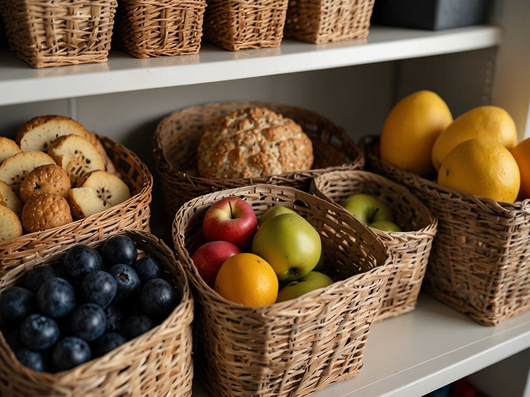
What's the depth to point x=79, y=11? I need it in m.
0.819 m, roughly.

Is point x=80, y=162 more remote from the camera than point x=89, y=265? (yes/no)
Yes.

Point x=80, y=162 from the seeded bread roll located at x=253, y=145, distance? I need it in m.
It comes to 0.235 m.

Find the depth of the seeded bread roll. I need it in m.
Its depth is about 1.034 m.

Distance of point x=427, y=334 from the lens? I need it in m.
About 0.987 m.

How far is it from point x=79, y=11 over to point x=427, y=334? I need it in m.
Roughly 0.585 m in a straight line.

